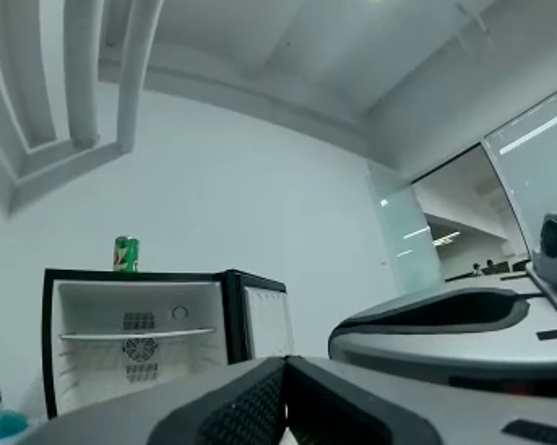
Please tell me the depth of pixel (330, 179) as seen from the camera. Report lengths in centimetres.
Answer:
The distance from the camera to pixel (330, 179) is 204.3 centimetres.
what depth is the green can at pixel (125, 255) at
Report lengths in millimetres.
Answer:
Looking through the camera, the green can at pixel (125, 255) is about 583 millimetres away.
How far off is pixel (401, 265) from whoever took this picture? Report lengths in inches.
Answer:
Along the camera's viewing axis, pixel (401, 265) is 81.1 inches out.
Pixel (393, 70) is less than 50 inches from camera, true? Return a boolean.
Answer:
false
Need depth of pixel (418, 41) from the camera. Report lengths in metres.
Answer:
Relative to the camera, pixel (418, 41) sits at a depth of 2.085 metres.
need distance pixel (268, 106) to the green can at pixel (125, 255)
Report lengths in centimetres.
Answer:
The Euclidean distance from pixel (268, 106) to the green can at pixel (125, 255) measures 193.9 centimetres.
